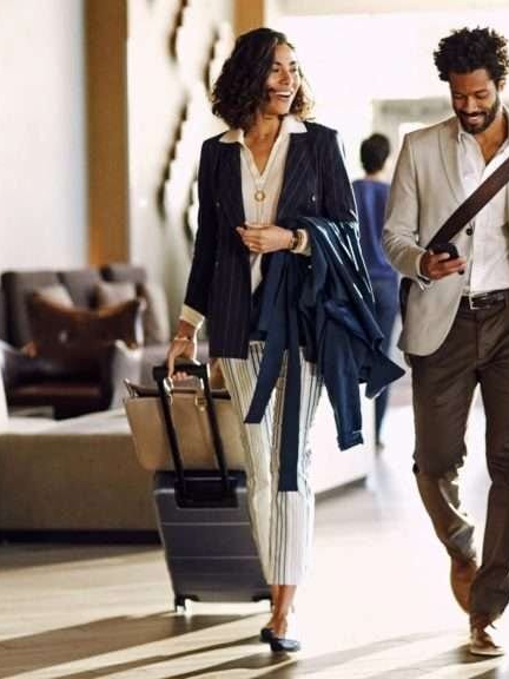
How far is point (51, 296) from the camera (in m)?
10.582
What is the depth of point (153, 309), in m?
12.117
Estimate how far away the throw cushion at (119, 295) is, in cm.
1137.1
